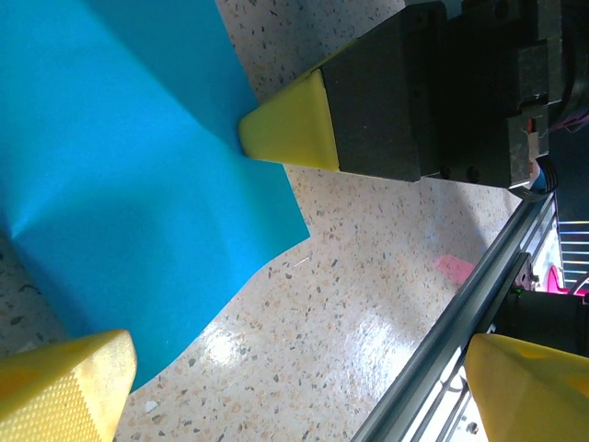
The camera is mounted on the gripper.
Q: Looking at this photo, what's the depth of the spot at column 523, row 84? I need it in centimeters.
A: about 11.0 cm
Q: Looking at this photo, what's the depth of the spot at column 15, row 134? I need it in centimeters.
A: about 9.7 cm
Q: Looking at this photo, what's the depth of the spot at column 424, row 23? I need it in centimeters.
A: about 12.9 cm
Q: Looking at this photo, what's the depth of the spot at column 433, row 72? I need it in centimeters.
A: about 13.5 cm
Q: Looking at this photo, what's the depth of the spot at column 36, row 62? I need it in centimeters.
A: about 10.1 cm
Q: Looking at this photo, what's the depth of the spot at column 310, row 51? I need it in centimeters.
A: about 18.3 cm
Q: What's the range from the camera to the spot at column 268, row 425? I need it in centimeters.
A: about 15.8 cm
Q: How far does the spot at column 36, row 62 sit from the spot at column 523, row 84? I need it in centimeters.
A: about 14.5 cm
